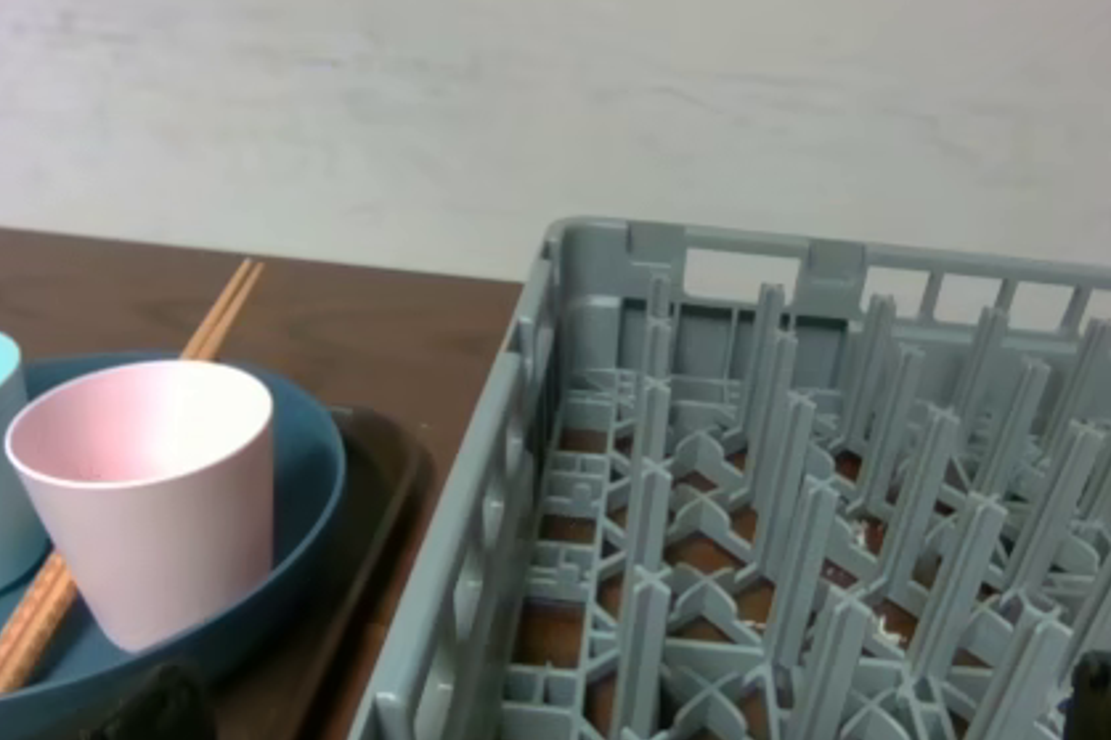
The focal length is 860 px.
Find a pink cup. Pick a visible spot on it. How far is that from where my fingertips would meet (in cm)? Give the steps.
Where the fingertips would meet: pixel (618, 734), depth ≈ 9.5 cm
Pink cup: pixel (141, 446), depth ≈ 30.4 cm
Forward = object depth - fingertip depth = 30.4 - 9.5 = 20.9 cm
Right of the fingertips ≈ -17.0 cm
Down from the fingertips ≈ -2.5 cm
Total distance = √(forward² + right² + down²) = √(20.9² + (-17.0)² + (-2.5)²) = 27.1 cm
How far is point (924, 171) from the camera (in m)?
0.54
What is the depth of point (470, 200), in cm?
57.9
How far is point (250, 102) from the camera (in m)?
0.56
